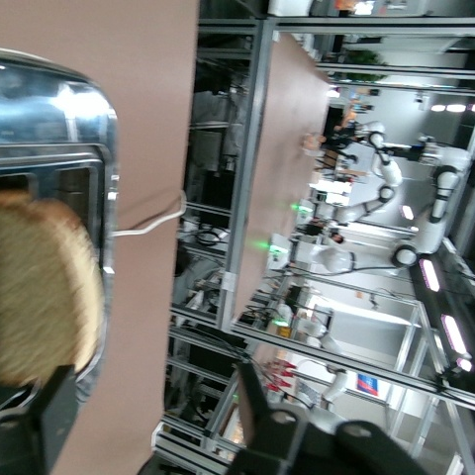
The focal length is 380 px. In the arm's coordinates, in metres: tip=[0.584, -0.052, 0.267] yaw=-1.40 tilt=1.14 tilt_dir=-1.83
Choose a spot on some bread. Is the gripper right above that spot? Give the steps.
Bread: pixel (40, 289)
Where the gripper would land: (18, 322)
Gap right in the image: about 0.010 m
Gap up in the image: about 0.018 m
Image right, in the arm's axes = (cos(yaw), sin(yaw)) = (cos(-1.40), sin(-1.40)) = (0.170, -0.985)
Image up, in the arm's axes = (-sin(yaw), cos(yaw)) = (0.985, 0.170)
Move = gap right * image right + gap up * image up = 0.010 * (0.170, -0.985) + 0.018 * (0.985, 0.170) = (0.019, -0.007) m
New position = tip + move = (0.584, -0.052) + (0.019, -0.007) = (0.603, -0.059) m
Distance to move = sqrt(0.019^2 + (-0.007)^2) = 0.02025 m
Lined up (within 0.02 m)? 0.02025 >= 0.02, so no
